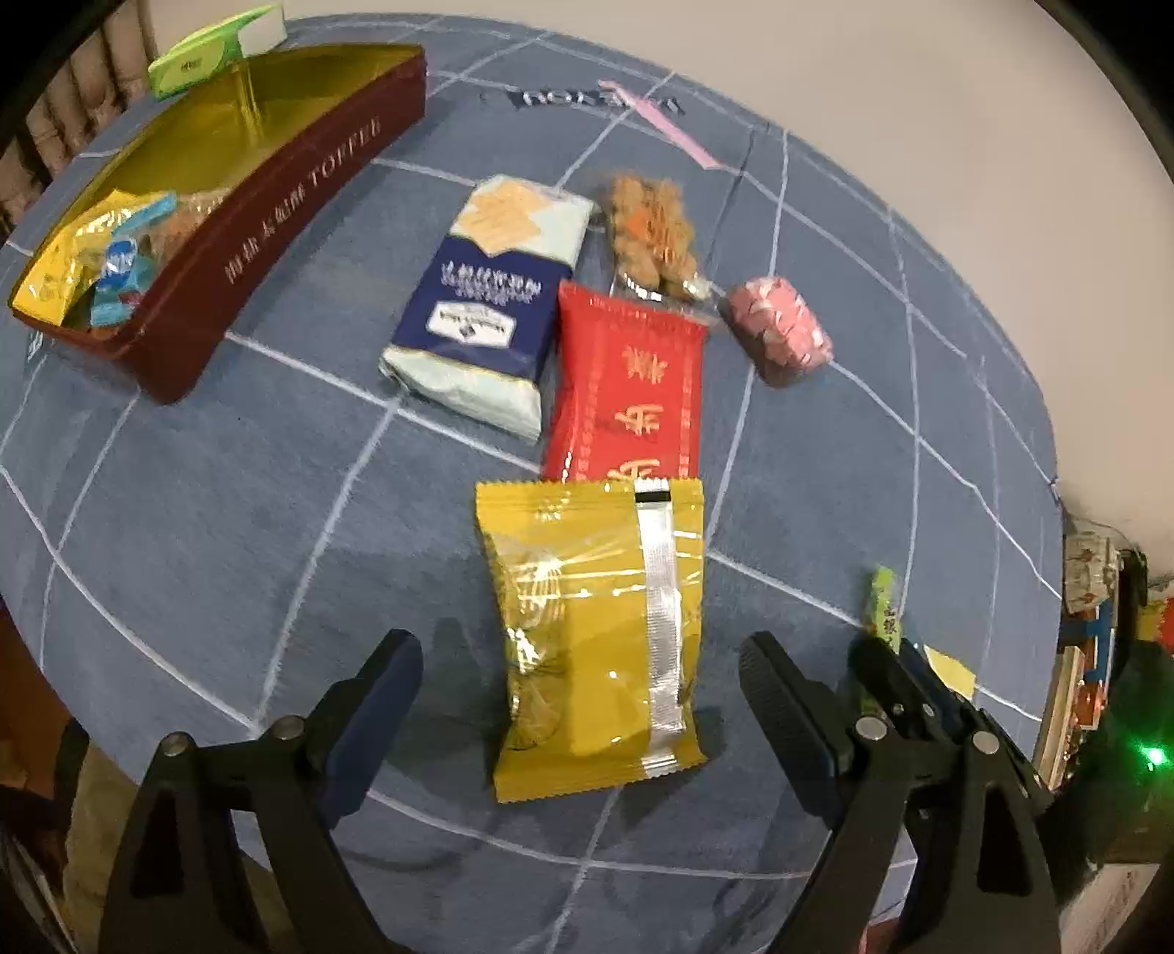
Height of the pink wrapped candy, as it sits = 2cm.
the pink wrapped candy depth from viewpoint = 17cm.
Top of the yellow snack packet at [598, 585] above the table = 2cm.
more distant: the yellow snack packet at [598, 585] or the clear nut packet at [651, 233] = The clear nut packet.
